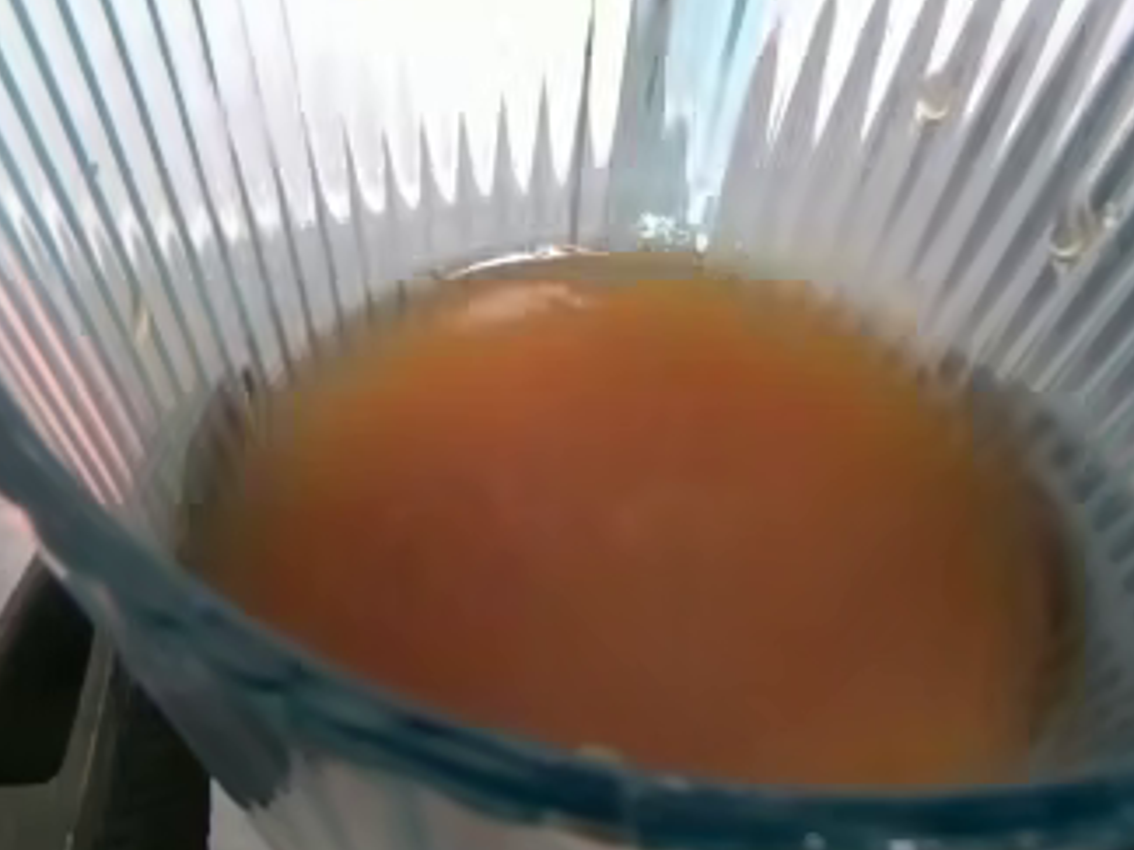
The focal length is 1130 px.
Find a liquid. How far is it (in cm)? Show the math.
Position in the image: (621, 512)
Edges: (267, 414), (1058, 612)
Size in pixels = √((1058 − 267)² + (612 − 414)²) = 815 px
True size ≈ 8.3 cm
Distance from the camera = focal length × true size / size in pixels = 1130 × 8.3 / 815 = 11.5 cm
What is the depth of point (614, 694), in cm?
10.9
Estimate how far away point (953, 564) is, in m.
0.11
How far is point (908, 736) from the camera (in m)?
0.10
